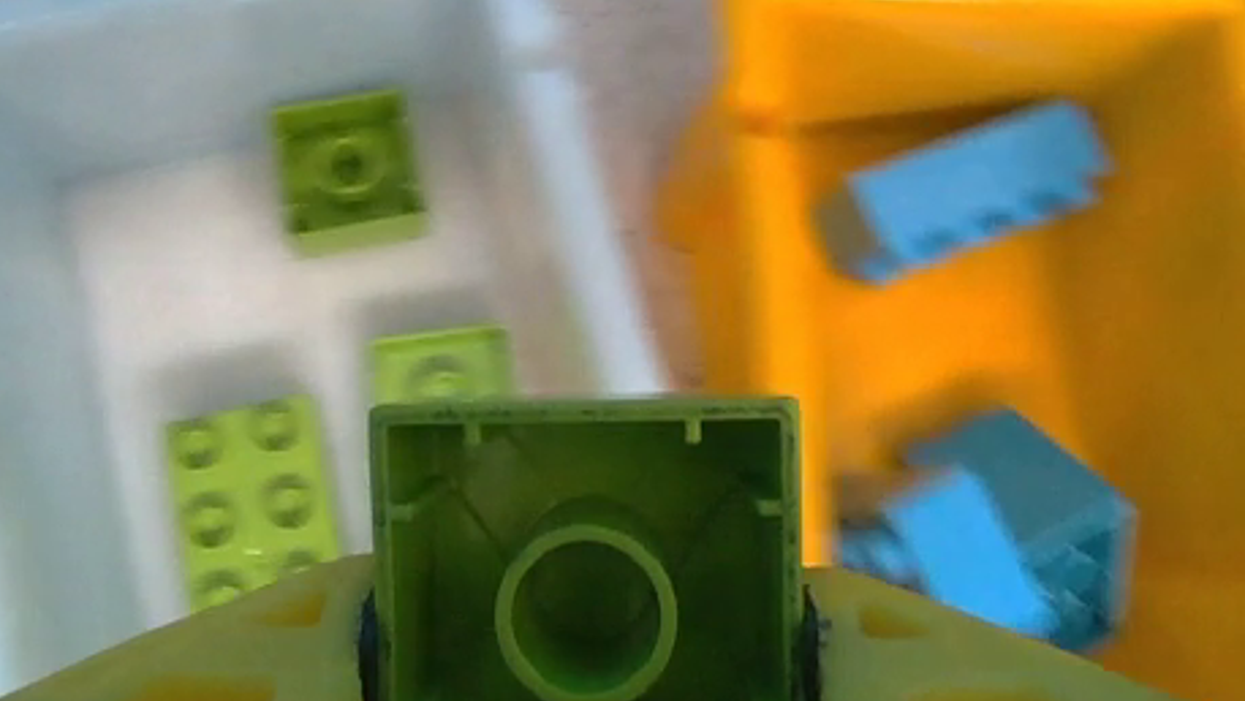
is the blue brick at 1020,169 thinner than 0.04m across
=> Yes.
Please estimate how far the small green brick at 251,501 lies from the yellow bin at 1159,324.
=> About 0.21m.
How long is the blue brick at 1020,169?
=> About 0.07m.
